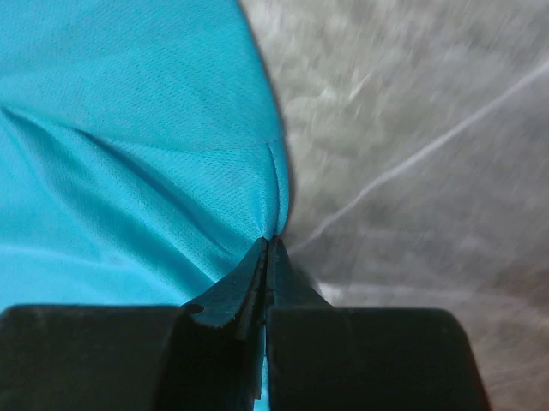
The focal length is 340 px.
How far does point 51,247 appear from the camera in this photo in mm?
179

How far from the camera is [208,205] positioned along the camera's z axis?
141 mm

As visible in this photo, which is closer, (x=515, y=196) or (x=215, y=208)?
(x=515, y=196)

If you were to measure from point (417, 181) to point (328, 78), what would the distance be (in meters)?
0.049

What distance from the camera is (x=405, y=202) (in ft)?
0.414

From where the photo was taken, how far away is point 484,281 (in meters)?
0.136

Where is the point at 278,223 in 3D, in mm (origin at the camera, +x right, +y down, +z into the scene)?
(-1, 8, 141)

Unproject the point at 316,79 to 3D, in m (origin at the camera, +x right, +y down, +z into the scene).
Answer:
(0.012, -0.041, 0.112)

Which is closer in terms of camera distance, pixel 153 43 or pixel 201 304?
pixel 201 304

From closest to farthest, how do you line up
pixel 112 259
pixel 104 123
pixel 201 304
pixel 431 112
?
pixel 201 304
pixel 431 112
pixel 104 123
pixel 112 259

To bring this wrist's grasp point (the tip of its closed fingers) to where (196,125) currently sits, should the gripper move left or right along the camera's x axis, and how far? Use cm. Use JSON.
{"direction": "left", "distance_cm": 2.6}

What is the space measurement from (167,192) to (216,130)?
0.038 metres

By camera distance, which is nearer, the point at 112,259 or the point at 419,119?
the point at 419,119

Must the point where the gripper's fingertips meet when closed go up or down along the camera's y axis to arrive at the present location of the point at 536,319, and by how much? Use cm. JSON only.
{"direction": "down", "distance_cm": 3.0}

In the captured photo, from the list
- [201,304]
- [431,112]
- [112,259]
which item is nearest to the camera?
[201,304]

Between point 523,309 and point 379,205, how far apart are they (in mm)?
77

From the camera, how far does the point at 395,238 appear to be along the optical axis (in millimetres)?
135

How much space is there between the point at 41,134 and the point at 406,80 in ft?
0.482

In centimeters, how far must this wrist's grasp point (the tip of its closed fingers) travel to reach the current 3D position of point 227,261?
2.0

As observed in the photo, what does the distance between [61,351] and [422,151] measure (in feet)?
0.372

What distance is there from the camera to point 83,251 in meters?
0.174

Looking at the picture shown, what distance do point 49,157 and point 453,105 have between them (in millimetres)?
160

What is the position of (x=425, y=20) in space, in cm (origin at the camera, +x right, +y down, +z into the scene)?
(4.2, -5.3, 9.7)

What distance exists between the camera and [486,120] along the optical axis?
10.6 cm

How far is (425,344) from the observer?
3.1 cm

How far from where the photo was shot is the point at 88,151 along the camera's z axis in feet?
0.458

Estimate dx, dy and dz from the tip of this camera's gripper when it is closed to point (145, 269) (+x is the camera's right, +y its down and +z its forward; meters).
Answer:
(-0.059, 0.013, 0.010)
